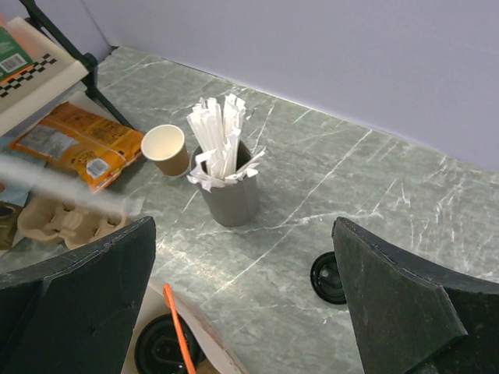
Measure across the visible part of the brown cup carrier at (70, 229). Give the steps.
True size ≈ 8.1 cm
Opposite edges: (67, 246), (77, 205)
Apparent size = √((77 − 67)² + (246 − 205)²) = 42 px
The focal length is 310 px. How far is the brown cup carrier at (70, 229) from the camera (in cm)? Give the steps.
Distance from the camera = focal length × true size / apparent size = 310 × 8.1 / 42 = 59.8 cm
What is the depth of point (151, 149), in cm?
60.9
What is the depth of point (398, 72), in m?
0.559
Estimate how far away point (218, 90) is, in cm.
80.1
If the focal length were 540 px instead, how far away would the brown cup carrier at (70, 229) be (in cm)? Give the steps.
Distance from the camera = focal length × true size / apparent size = 540 × 8.1 / 42 = 104.1 cm
